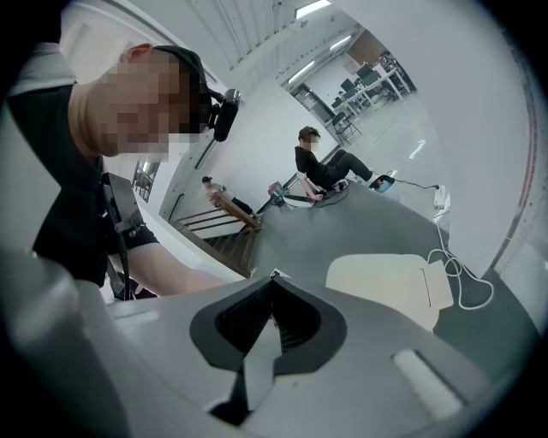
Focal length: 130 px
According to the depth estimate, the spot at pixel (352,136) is 2.96 meters from the camera.
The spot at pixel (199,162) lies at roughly 3.07 meters from the camera.
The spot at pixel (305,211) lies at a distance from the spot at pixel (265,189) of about 2.23 meters.
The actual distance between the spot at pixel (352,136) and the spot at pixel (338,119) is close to 0.79 meters.
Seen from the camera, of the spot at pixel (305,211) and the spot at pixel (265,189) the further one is the spot at pixel (265,189).
